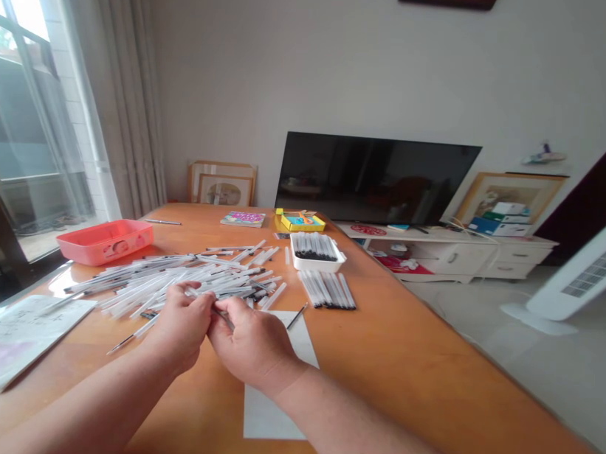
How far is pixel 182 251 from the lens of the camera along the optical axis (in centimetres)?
61.5

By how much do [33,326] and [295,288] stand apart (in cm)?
47.0

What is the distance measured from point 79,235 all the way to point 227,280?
44.0 centimetres

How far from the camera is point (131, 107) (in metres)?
0.912

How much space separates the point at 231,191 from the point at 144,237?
3.943ft

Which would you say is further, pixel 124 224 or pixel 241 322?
pixel 124 224

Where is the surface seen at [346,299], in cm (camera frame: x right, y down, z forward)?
(8.3, 19.9, 50.3)

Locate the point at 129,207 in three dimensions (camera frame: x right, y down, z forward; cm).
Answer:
(-87.9, -13.6, 104.9)

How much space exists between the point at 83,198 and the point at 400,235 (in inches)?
86.89

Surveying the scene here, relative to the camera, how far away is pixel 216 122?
1.561 meters

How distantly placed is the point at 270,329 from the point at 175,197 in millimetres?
1797

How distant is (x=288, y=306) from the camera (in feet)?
1.469

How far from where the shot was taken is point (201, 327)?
0.238 meters

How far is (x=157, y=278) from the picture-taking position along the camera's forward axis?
1.428 ft

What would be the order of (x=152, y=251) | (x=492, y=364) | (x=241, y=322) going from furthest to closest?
(x=152, y=251), (x=492, y=364), (x=241, y=322)

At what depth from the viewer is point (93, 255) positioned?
441 mm

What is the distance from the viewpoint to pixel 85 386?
0.531ft

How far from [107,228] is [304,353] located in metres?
0.664

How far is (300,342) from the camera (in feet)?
1.210

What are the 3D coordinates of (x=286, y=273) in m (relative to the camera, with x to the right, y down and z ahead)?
(-0.043, 0.156, 0.590)

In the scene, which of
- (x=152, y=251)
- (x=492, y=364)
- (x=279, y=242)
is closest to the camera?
(x=492, y=364)

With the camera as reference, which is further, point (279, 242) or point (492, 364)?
point (279, 242)

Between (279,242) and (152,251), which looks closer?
(152,251)
